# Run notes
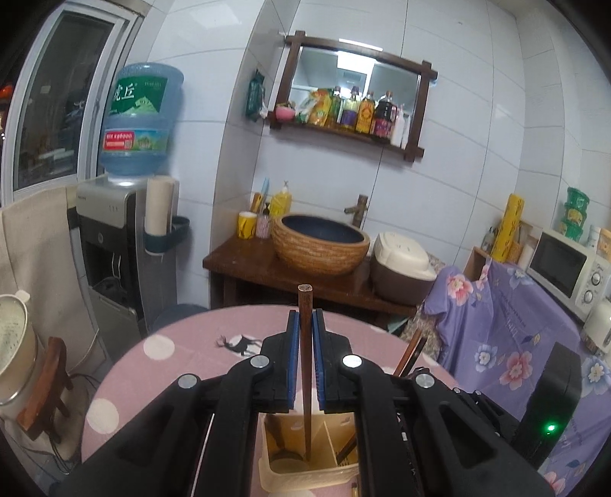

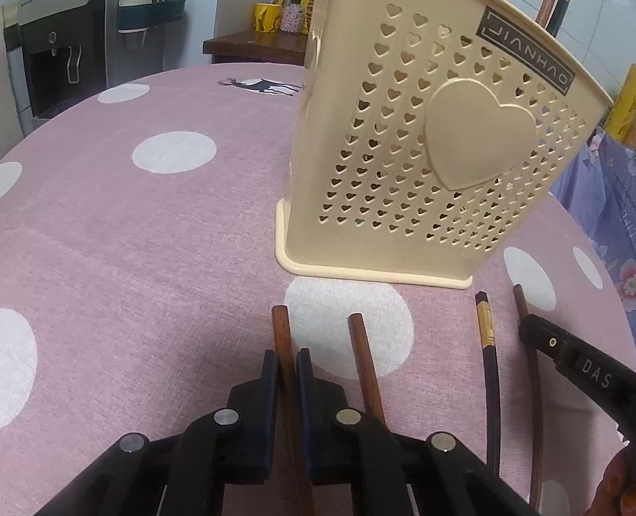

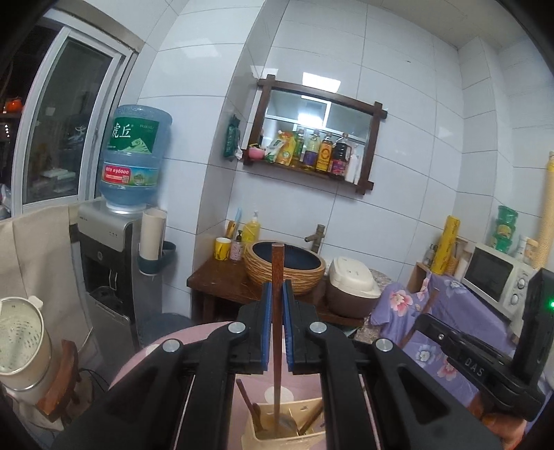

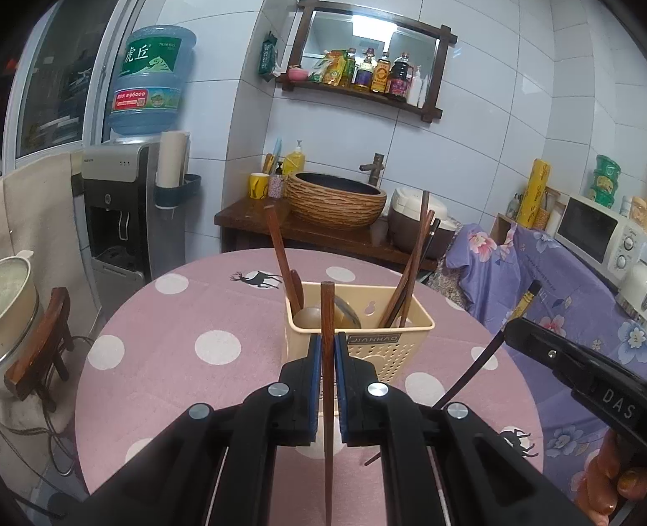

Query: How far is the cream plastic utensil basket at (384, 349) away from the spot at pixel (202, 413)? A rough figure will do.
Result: Approx. 195 mm
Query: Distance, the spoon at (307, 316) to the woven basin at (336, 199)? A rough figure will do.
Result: Approx. 651 mm
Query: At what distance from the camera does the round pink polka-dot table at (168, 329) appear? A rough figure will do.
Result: Approx. 342 mm
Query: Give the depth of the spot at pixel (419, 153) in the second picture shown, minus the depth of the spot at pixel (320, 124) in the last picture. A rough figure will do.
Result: -967 mm
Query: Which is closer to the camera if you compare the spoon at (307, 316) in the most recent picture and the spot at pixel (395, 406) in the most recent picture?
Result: The spot at pixel (395, 406) in the most recent picture
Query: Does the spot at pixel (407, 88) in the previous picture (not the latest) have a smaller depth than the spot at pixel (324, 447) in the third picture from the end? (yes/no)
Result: No
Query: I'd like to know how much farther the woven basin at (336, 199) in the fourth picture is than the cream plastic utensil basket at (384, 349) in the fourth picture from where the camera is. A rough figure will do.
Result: Approx. 575 mm
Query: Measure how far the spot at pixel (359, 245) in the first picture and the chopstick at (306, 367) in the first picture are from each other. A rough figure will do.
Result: Approx. 710 mm
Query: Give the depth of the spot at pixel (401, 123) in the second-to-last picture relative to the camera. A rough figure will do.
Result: Approx. 1031 mm
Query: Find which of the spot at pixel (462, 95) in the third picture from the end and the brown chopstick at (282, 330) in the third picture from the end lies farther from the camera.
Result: The brown chopstick at (282, 330) in the third picture from the end
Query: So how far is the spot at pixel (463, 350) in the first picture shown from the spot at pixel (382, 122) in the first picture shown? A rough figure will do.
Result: Approx. 985 mm
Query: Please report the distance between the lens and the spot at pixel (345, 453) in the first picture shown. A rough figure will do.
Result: Approx. 208 mm
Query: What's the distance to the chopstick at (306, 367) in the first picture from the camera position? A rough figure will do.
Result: Approx. 121 mm
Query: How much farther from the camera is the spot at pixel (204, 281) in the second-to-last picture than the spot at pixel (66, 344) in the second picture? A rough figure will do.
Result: 758 mm
